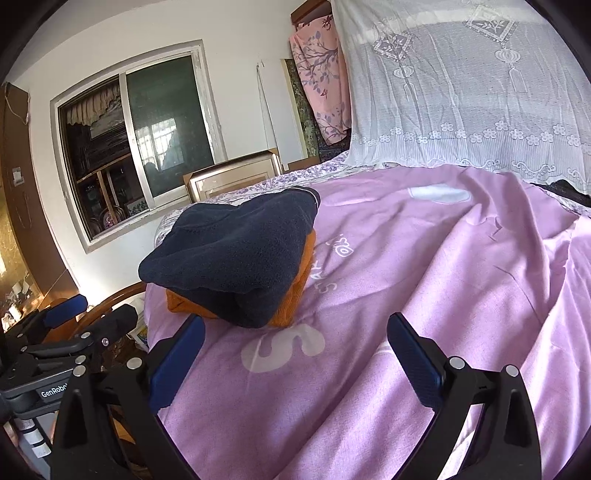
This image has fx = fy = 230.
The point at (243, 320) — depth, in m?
~0.196 metres
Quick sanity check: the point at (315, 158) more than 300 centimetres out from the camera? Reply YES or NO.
NO
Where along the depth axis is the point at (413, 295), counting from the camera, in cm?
~19.6 centimetres
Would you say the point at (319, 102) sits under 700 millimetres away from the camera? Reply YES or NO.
NO
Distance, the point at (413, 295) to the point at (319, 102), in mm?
~1464 millimetres
